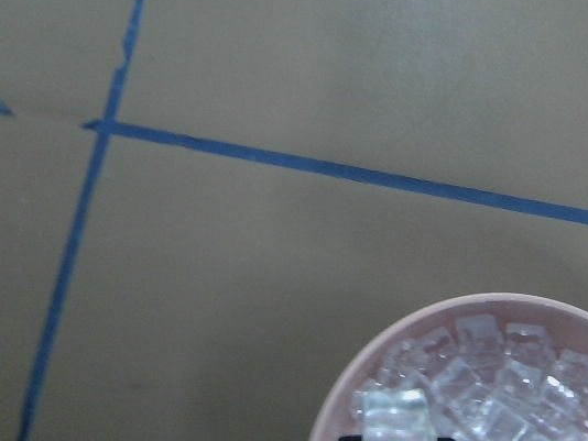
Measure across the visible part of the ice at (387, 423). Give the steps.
Actual size: about 1.9 cm
Opposite edges: (362, 423), (429, 423)
Size in the image = 429 - 362 = 67 px
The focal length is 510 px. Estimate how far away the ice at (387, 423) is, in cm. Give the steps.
Distance = focal length * actual size / size in the image = 510 * 1.9 / 67 = 14.5 cm
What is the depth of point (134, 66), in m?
0.390
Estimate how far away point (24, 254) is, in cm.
36.9
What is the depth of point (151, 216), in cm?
37.0
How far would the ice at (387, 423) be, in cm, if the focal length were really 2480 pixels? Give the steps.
Distance = focal length * actual size / size in the image = 2480 * 1.9 / 67 = 70.3 cm
